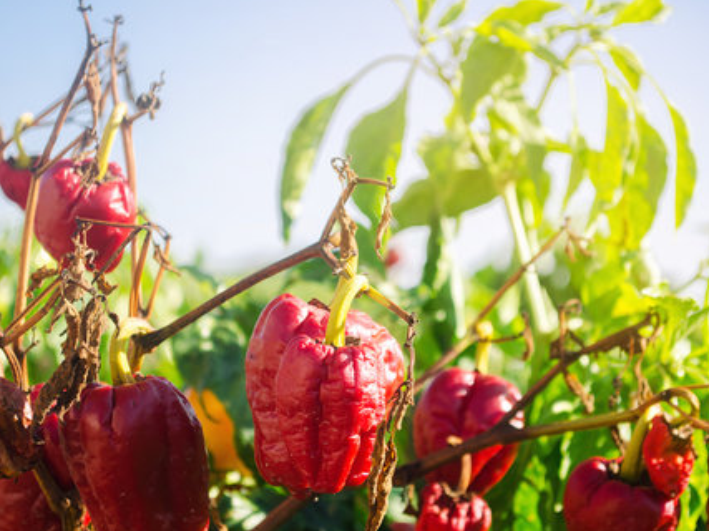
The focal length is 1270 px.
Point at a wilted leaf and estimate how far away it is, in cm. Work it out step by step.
Location: (377, 151)
Edges: (364, 213), (404, 88)
Size in pixels = sqrt((404 - 364)^2 + (213 - 88)^2) = 131 px
Real size ≈ 7.7 cm
Distance = focal length * real size / size in pixels = 1270 * 7.7 / 131 = 74.6 cm
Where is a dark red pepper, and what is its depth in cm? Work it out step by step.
Location: (317, 395)
Edges: (314, 492), (319, 307)
Size in pixels = sqrt((319 - 314)^2 + (492 - 307)^2) = 185 px
Real size ≈ 7.9 cm
Distance = focal length * real size / size in pixels = 1270 * 7.9 / 185 = 54.2 cm
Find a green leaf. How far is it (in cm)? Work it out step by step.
Location: (304, 155)
Edges: (283, 238), (347, 83)
Size in pixels = sqrt((347 - 283)^2 + (238 - 83)^2) = 168 px
Real size ≈ 10.1 cm
Distance = focal length * real size / size in pixels = 1270 * 10.1 / 168 = 76.4 cm
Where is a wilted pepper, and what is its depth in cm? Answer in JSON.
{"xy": [140, 468], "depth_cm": 55.7}
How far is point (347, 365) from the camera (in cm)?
53.1
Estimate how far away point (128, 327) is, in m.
0.56
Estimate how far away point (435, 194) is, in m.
0.95
